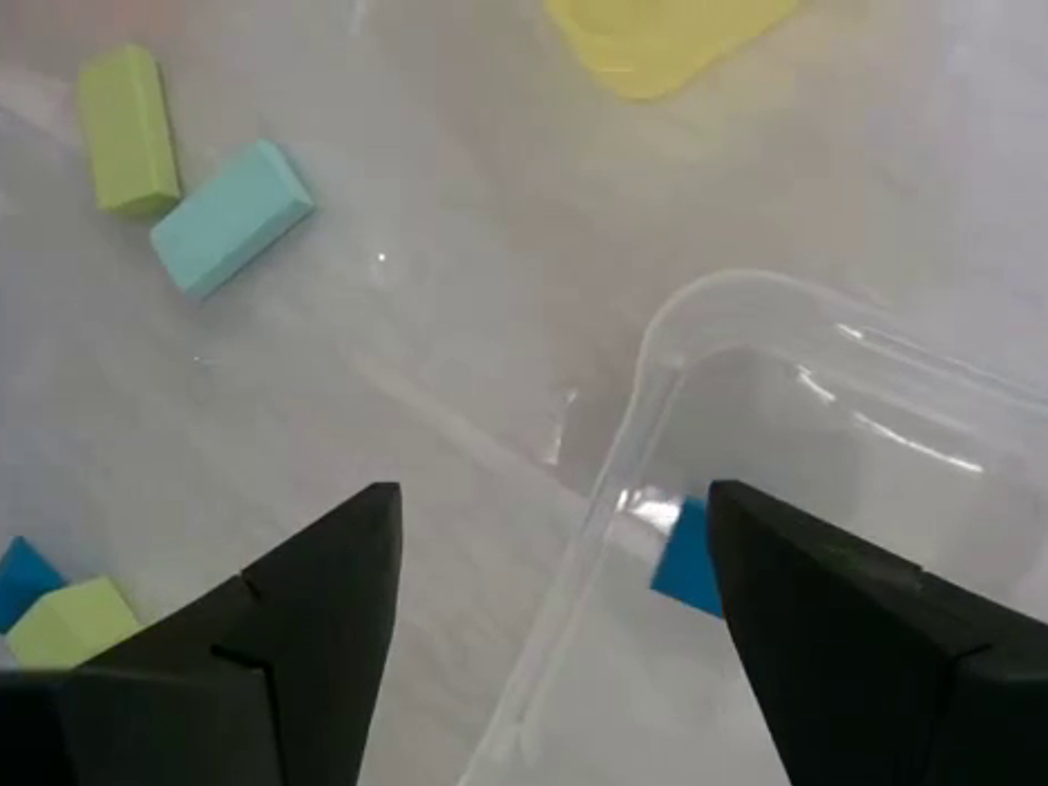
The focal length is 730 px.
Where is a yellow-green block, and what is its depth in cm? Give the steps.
Position in the image: (128, 130)
Endpoints: (110, 53), (143, 215)
Span in the image = sqrt((143 - 110)^2 + (215 - 53)^2) = 165 px
Physical span ≈ 6.3 cm
Distance from the camera = focal length * physical span / span in the image = 730 * 6.3 / 165 = 27.9 cm
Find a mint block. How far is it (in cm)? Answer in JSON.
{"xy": [231, 217], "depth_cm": 27.2}
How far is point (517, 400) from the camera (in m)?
0.262
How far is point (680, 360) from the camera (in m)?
0.247
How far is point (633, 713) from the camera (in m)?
0.254
